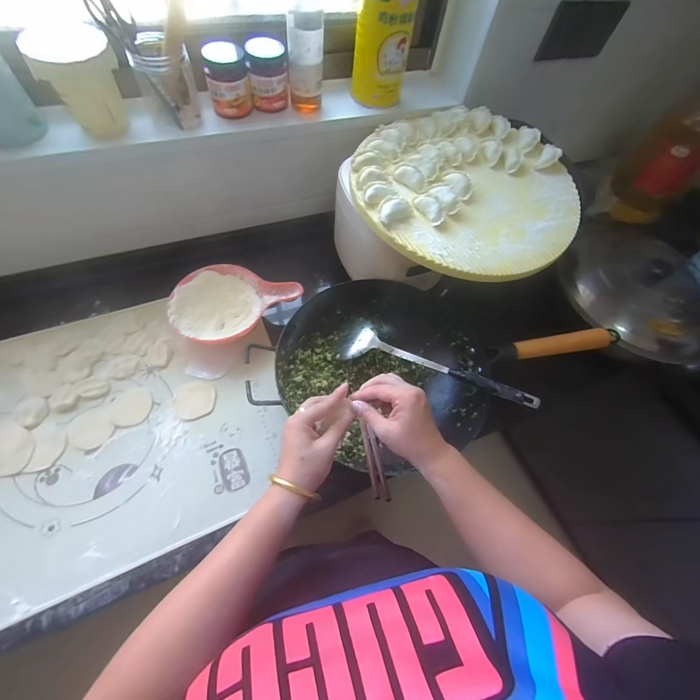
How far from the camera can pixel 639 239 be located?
720 mm

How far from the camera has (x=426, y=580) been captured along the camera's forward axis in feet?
0.766

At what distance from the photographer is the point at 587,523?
1063 millimetres

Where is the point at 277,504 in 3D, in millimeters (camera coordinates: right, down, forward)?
(-67, 144, 307)

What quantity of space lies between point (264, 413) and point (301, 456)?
10.29 inches

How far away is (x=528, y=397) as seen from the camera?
0.494 m

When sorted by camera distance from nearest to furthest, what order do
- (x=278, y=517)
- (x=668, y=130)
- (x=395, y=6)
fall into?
(x=278, y=517) → (x=395, y=6) → (x=668, y=130)

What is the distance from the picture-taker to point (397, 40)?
1.830 ft

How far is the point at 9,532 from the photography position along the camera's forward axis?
1.513ft

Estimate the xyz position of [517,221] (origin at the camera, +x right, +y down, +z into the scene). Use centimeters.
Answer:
(28.1, -21.5, 55.5)

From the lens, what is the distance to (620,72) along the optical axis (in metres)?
0.910

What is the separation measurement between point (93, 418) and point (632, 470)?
123.6cm

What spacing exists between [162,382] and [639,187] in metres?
1.236

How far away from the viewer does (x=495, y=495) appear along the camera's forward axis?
347mm

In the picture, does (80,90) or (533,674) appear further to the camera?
(80,90)

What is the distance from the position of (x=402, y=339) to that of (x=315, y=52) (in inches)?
19.87

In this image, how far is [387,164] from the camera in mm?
586

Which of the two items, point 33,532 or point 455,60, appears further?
point 455,60

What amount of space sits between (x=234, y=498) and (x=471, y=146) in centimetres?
72.7

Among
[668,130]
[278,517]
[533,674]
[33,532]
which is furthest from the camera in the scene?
[668,130]

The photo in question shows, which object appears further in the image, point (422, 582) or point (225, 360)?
point (225, 360)

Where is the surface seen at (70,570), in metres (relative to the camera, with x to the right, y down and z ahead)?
(-0.377, 0.297, 0.444)

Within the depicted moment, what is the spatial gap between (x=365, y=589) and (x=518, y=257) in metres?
0.500
